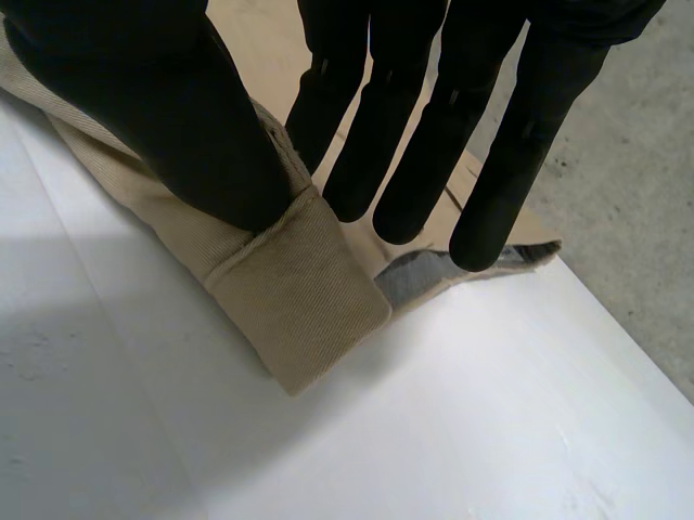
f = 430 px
- Checking: how far is the spot at (641, 163) from my camera right now?
- 47.6 cm
- If I'm looking through this camera, how far away is the spot at (625, 274)?
- 50.0 cm
- Work out how far the spot at (658, 177) is from the camera's viewpoint.
- 46.8 cm
- How far apart are the spot at (658, 177) and the spot at (629, 59) in real space, point to point?
- 13.5 cm
- How far from the camera would you say the spot at (675, 76) is?
- 44.7 cm
- At what distance from the camera does the spot at (662, 290) appear?
- 48.1 cm
